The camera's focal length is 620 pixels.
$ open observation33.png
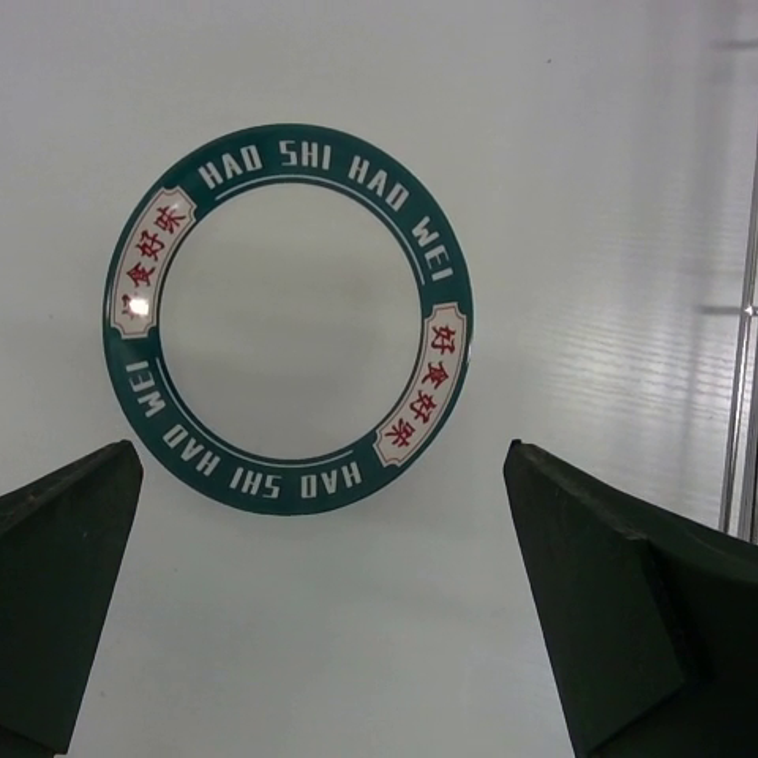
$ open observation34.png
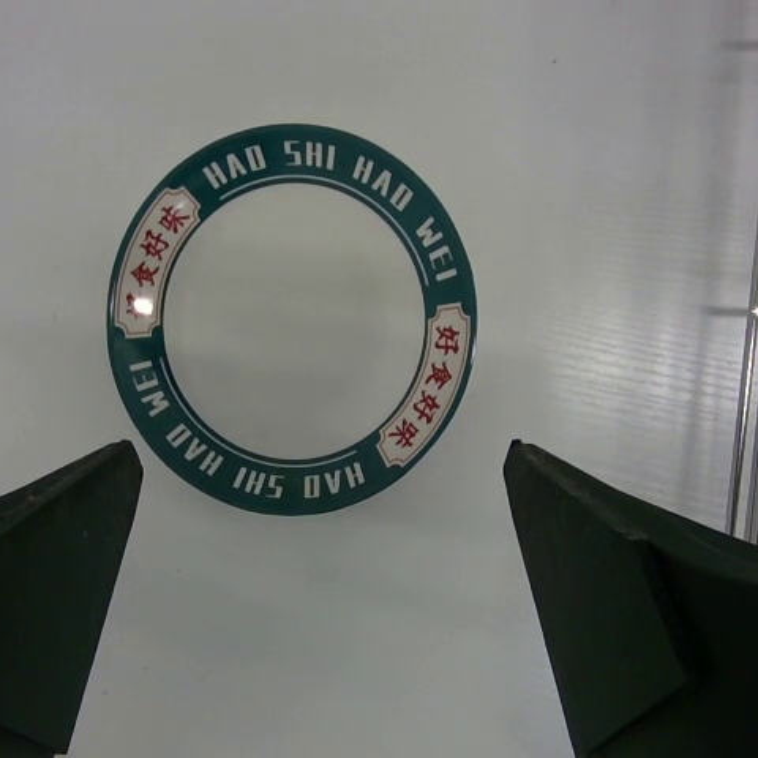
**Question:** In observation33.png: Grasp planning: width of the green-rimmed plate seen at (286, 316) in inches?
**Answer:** 7.1 inches.

